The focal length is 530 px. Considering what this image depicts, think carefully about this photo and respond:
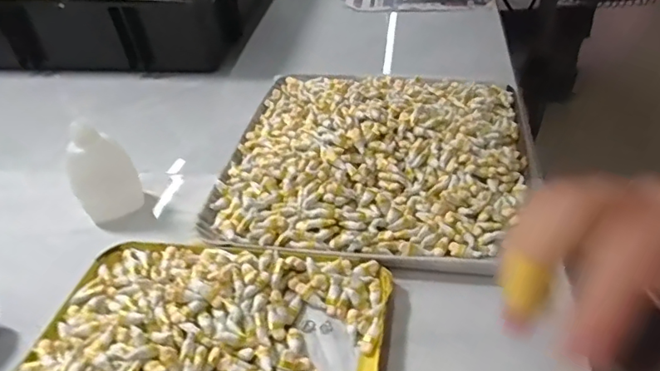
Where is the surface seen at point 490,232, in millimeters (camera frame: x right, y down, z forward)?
(111, 32, 356)

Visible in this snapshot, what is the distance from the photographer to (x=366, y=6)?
0.681m

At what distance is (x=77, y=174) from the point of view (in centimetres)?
39.7

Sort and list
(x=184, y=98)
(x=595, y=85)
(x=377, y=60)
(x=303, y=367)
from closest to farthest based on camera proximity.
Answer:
(x=303, y=367), (x=184, y=98), (x=377, y=60), (x=595, y=85)

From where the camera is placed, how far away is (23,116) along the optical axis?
1.756ft

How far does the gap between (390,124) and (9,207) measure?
0.313m

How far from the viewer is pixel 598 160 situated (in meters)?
2.100

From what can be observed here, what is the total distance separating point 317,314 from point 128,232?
168 millimetres

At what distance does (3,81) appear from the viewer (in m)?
0.587

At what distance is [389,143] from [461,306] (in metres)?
0.150

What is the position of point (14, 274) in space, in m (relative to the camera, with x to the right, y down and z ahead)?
(-0.219, 0.062, 0.395)

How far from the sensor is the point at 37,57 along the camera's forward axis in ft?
2.006

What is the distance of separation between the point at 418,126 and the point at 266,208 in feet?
0.460

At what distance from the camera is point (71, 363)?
0.990ft

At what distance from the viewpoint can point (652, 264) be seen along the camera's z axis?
153 millimetres

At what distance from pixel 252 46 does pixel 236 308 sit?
0.472m

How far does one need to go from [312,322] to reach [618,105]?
2.125 m

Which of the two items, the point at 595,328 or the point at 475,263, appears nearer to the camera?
the point at 595,328

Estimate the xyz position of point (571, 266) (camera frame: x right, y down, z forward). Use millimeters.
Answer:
(75, 25, 159)

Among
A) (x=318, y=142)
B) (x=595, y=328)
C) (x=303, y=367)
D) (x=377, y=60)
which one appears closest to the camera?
(x=595, y=328)

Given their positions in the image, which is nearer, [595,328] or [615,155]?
[595,328]

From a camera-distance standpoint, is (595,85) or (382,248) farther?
(595,85)

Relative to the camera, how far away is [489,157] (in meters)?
0.400
